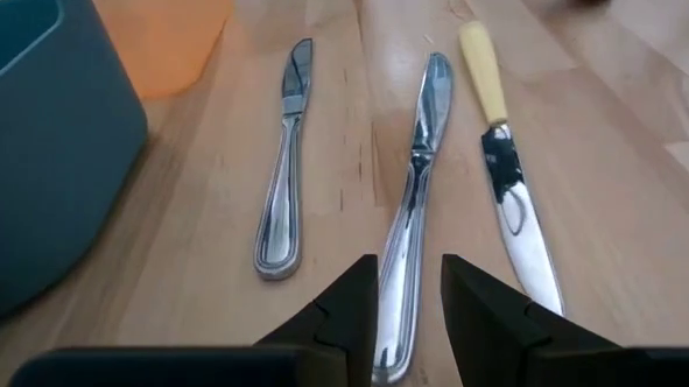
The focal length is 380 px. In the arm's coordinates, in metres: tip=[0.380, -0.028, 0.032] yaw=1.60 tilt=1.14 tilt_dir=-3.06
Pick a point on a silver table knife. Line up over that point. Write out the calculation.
Silver table knife: at (521, 234)
Spot straight below the gripper: (416, 333)
Gap right in the picture ≈ 0.047 m
Gap up in the picture ≈ 0.041 m
Picture right, in the arm's axes = (cos(yaw), sin(yaw)) = (cos(1.60), sin(1.60)) = (-0.029, 1.000)
Picture up, in the arm's axes = (-sin(yaw), cos(yaw)) = (-1.000, -0.029)
Move = gap right · picture right + gap up · picture up = 0.047 · (-0.029, 1.000) + 0.041 · (-1.000, -0.029) = (-0.042, 0.046) m
New position = tip + move = (0.380, -0.028) + (-0.042, 0.046) = (0.338, 0.018) m
Length of the move = √((-0.042)² + 0.046²) = 0.062 m
Lined up before the move (within 0.02 m)? 0.062 ≥ 0.02, so no
